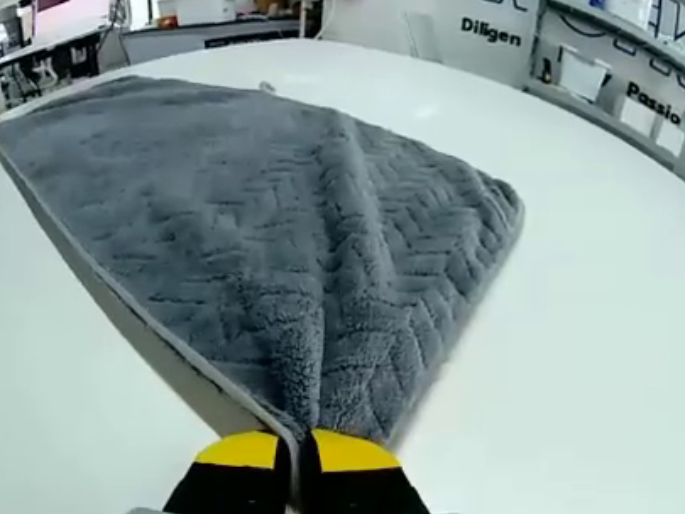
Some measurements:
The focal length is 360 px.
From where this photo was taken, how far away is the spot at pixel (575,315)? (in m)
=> About 0.192 m from the camera.
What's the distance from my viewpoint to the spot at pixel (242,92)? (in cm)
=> I'd say 41.4 cm.
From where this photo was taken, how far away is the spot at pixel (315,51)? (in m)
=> Approximately 0.846 m.
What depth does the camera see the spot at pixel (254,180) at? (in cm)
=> Roughly 23.5 cm.
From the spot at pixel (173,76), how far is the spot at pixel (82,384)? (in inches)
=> Looks like 24.4 in.
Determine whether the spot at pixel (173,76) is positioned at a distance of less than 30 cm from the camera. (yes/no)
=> No.
